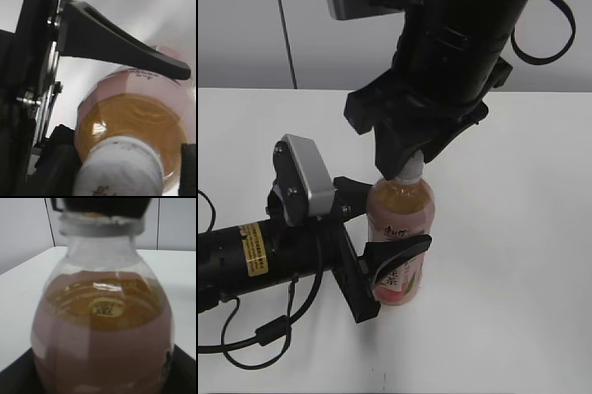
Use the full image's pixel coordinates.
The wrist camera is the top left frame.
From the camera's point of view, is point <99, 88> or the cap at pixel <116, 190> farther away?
point <99, 88>

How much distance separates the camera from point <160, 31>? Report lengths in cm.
roughly 30.0 centimetres

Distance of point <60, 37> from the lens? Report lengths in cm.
roughly 15.8 centimetres

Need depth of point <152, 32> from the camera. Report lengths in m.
roughly 0.302 metres

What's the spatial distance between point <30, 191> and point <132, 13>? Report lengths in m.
roughly 0.243 metres

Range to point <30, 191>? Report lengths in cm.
roughly 8.9 centimetres

